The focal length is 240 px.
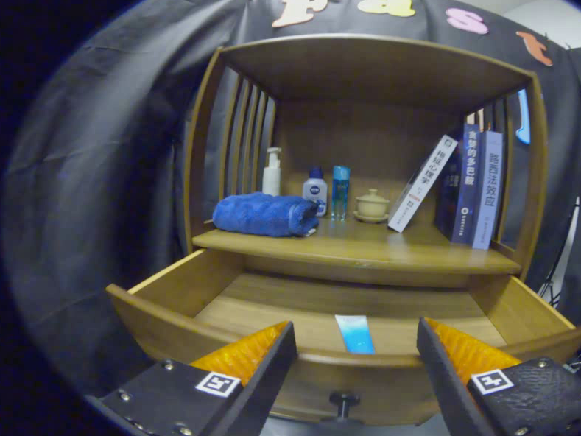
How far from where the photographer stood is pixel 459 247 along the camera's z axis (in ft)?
1.108

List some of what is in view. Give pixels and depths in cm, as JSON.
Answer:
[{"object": "towel", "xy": [264, 215], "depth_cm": 38.3}]

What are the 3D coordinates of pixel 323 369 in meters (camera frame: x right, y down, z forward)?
(0.015, 0.124, 0.141)

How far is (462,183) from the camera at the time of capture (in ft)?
1.166

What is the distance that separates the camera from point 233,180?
48.3 cm

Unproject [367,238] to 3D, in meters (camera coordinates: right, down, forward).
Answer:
(0.132, 0.040, 0.402)

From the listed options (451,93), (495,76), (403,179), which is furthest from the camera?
(403,179)

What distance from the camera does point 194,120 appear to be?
0.323 meters

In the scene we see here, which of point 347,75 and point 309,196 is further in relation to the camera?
point 309,196

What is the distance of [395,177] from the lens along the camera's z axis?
591 mm

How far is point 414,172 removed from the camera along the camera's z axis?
1.885 feet

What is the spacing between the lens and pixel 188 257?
34.6cm

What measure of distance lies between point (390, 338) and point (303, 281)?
0.221 metres

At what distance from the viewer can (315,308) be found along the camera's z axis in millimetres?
373

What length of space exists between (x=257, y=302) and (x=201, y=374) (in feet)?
1.067

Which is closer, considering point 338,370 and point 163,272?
point 338,370

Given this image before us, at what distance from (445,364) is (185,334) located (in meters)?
0.204

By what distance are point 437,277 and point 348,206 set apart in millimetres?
313
